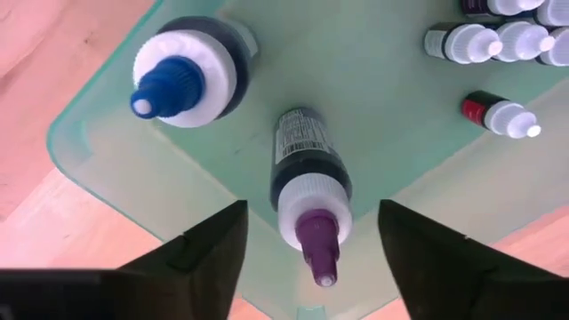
> Which is horizontally closer to the right edge of the image, the purple-tipped bottle at pixel (308, 200) or the blue-tipped bottle at pixel (182, 71)?
the purple-tipped bottle
> If the purple-tipped bottle at pixel (308, 200) is struck on the side facing away from the blue-tipped bottle at pixel (182, 71), which way does it get knocked from the camera's view, right or left?
left
